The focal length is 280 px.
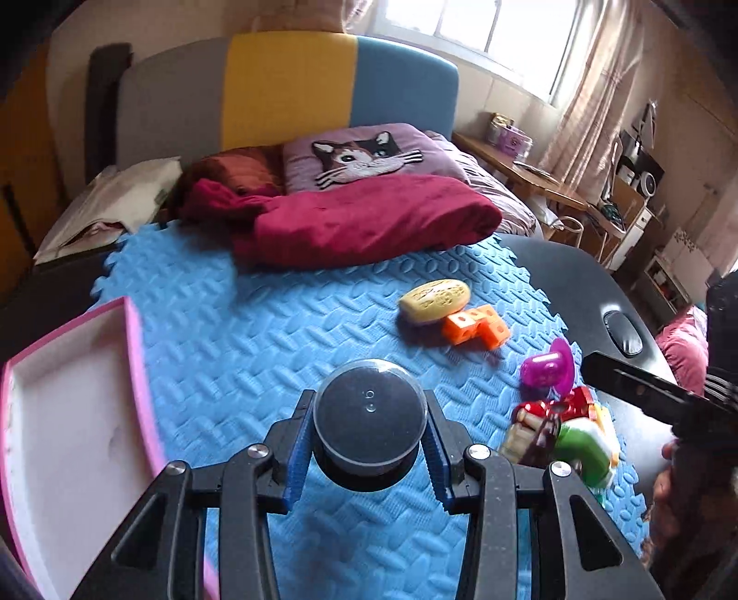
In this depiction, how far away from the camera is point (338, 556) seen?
0.13m

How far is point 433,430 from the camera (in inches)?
3.64

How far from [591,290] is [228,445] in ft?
2.10

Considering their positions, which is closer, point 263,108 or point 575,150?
point 263,108

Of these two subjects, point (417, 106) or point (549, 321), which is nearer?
point (549, 321)

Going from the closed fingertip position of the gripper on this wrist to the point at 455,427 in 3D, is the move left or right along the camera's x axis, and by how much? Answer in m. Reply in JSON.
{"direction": "right", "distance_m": 0.032}

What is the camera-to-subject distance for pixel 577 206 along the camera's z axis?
0.88 meters

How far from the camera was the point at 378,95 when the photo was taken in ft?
2.15

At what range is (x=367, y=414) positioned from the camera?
98 mm

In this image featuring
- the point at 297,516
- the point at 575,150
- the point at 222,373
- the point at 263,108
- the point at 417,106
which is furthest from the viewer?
the point at 575,150

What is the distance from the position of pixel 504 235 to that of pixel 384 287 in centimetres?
34.4

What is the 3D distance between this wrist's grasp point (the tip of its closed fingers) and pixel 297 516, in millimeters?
95

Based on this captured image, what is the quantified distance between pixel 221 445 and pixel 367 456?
126 mm

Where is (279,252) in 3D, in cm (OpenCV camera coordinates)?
(-8.0, -6.4, 24.6)

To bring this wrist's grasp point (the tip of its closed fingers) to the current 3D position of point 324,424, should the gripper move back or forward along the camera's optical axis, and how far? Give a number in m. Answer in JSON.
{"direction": "back", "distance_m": 0.034}

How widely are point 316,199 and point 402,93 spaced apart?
66.9cm

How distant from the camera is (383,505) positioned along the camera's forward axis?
156 millimetres

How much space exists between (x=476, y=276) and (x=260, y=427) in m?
0.29

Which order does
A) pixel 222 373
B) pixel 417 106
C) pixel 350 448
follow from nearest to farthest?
pixel 350 448
pixel 222 373
pixel 417 106

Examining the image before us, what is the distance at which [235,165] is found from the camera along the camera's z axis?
42.3 cm

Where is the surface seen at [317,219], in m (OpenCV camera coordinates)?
(-0.050, -0.106, 0.276)

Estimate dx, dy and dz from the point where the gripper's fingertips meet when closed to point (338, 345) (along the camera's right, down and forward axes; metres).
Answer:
(-0.022, -0.016, 0.099)

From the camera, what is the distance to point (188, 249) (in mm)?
269

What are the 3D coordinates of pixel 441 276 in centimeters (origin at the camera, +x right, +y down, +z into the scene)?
(8.5, -5.3, 31.4)

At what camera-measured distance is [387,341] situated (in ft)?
0.79

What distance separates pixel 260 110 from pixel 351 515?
35.19 inches
